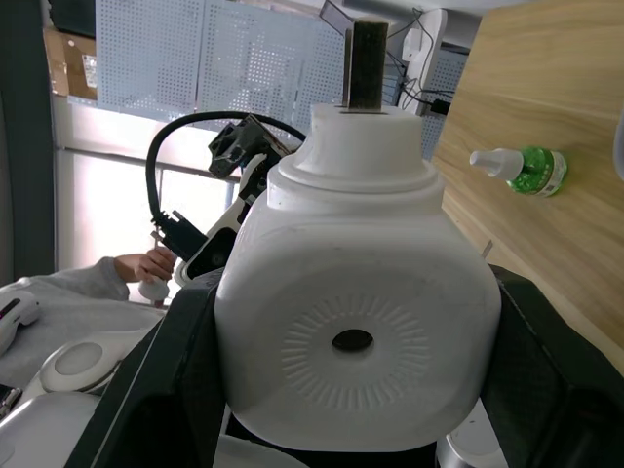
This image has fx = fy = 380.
[request] What's the 3D distance point (418, 124) to point (517, 184) (inches)?
[reply] 14.3
[request] I'd like to know the distance between point (616, 173) and point (444, 412). Use inches.
[reply] 13.2
[request] Work out how far point (359, 104) is from point (529, 205). Use inches.
[reply] 15.8
[request] What is the distance between the camera and point (418, 124) (inches)?
[reply] 2.8
[request] Point (359, 104) and point (616, 173): which is further from the camera?
[reply] point (616, 173)
[request] distance camera point (444, 412)
Use inches.
[reply] 3.2
[request] Give the depth of point (487, 249) relative to the camera. Use inches.
[reply] 18.4
[request] How far into the scene is point (529, 205), counting from the camera (inches)?
[reply] 16.1
